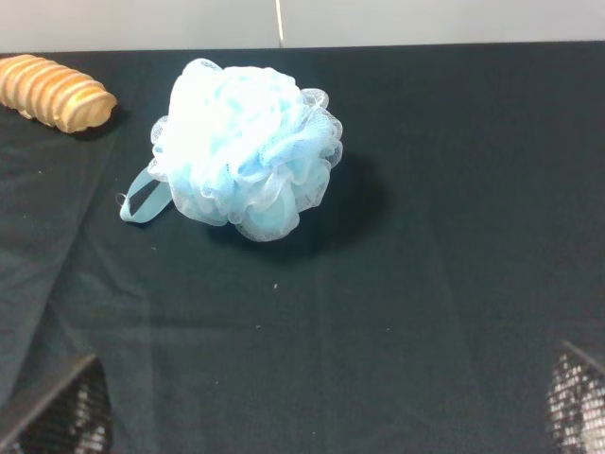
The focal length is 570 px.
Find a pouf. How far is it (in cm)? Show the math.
Position in the image: (247, 150)
Endpoints: (224, 224), (249, 66)
Apparent size = √((249 − 224)² + (224 − 66)²) = 160 px
True size ≈ 12.7 cm
Depth = focal length × true size ÷ apparent size = 570 × 12.7 ÷ 160 = 45.2 cm
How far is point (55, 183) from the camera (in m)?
0.541
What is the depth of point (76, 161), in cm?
56.1
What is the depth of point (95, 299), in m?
0.455
